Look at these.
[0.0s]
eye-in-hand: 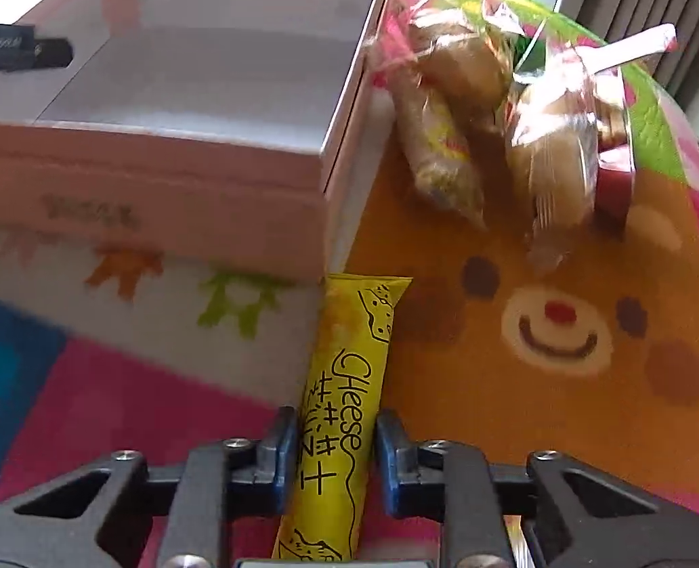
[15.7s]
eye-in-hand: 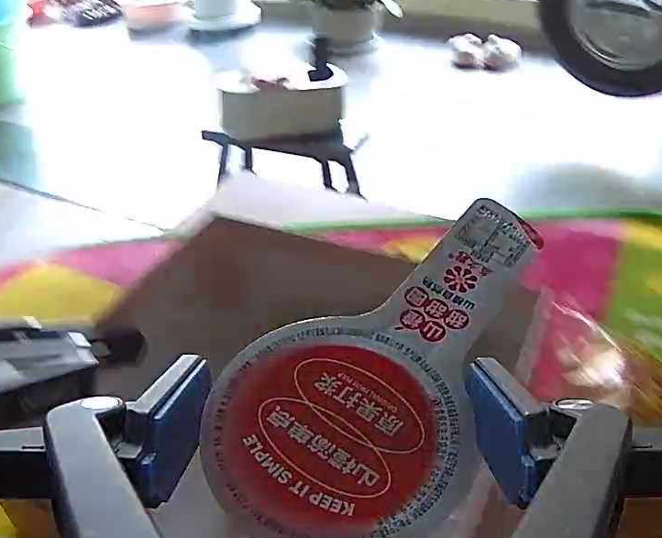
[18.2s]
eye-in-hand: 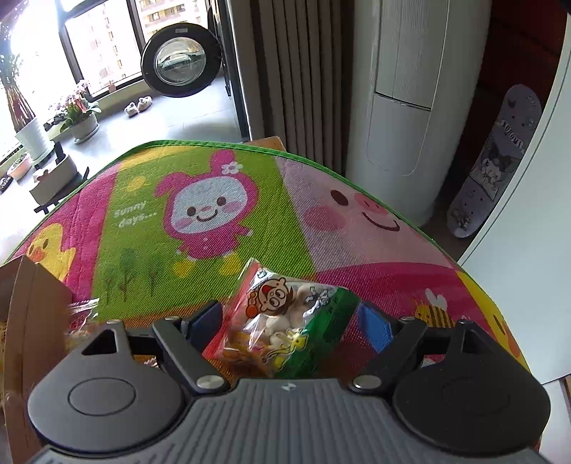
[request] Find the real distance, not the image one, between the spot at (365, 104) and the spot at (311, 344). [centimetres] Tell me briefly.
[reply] approx 66.7 centimetres
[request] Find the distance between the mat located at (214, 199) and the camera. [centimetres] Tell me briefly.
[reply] Depth: 23.2 centimetres.
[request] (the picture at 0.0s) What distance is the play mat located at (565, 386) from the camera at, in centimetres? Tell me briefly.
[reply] About 19.2 centimetres.
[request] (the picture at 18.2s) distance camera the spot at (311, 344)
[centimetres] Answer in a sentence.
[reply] The depth is 11.7 centimetres.
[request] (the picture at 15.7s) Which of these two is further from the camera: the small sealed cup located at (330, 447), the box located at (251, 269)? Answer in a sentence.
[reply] The box is further away.
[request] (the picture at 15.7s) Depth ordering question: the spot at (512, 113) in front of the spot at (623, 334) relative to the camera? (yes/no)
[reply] no
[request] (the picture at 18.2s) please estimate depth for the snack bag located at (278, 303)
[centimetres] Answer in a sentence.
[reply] That's 12.5 centimetres.
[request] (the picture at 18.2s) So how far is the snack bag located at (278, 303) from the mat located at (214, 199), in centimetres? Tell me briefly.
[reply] Approximately 14.1 centimetres.
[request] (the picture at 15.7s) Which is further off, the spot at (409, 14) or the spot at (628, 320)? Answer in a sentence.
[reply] I'd go with the spot at (409, 14).
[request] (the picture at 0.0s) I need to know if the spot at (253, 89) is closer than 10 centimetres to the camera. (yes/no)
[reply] no
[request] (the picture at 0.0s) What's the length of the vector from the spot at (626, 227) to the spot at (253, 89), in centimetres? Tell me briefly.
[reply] Straight line: 22.4 centimetres.
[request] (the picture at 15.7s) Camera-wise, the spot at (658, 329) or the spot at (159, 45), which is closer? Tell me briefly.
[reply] The spot at (658, 329), by the look of it.
